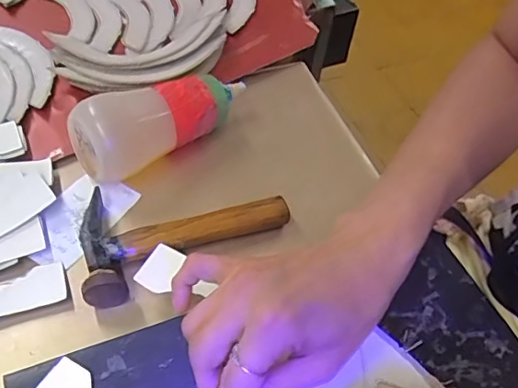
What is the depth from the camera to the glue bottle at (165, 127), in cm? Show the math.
Edges: (84, 171), (242, 83)
True size across the line of sight ~ 14.6 cm
Apparent size = sqrt((242 - 84)**2 + (171 - 83)**2) = 181 px
Focal length ~ 520 px
Depth = focal length * true size / apparent size = 520 * 14.6 / 181 = 41.9 cm
